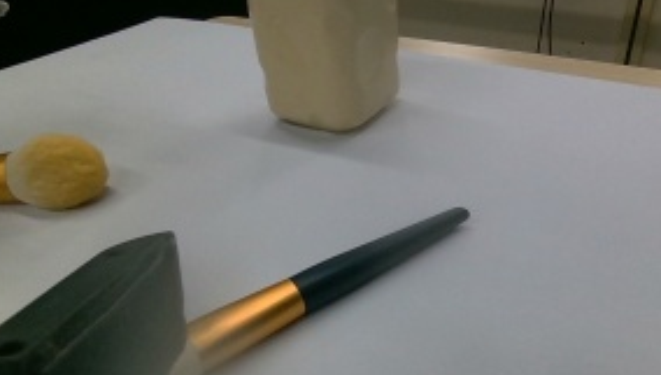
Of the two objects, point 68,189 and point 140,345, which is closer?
point 140,345

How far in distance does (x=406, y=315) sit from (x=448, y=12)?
1.50 metres

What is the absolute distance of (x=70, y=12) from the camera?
96.2 cm

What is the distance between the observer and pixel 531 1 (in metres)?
1.39

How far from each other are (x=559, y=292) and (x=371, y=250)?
0.282ft

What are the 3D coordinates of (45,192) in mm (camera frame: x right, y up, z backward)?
(-159, -3, -300)

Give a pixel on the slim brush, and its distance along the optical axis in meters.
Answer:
[331, 276], 0.221 meters

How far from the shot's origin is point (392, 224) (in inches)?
10.49

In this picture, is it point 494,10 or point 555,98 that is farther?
point 494,10

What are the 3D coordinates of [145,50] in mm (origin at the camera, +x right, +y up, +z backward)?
(-200, 149, -584)

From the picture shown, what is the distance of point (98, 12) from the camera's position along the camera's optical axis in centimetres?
99.9

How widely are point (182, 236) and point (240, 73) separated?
0.25 metres

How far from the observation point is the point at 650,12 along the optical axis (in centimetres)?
124.9

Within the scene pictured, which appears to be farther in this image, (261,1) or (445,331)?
(261,1)

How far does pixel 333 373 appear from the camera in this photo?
0.19 m

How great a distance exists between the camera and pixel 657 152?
0.963 feet

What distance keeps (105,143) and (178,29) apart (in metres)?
0.30

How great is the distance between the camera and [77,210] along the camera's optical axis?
0.32 m
